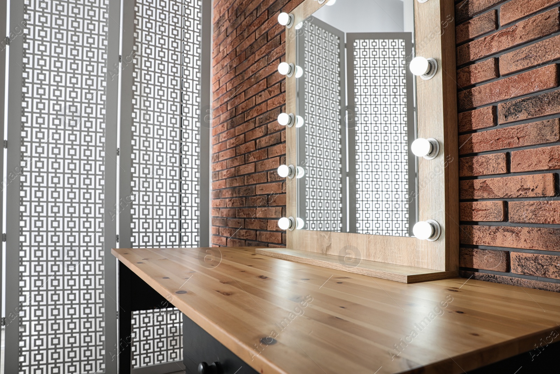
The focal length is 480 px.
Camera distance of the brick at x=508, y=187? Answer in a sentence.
The brick at x=508, y=187 sits 904 mm from the camera.
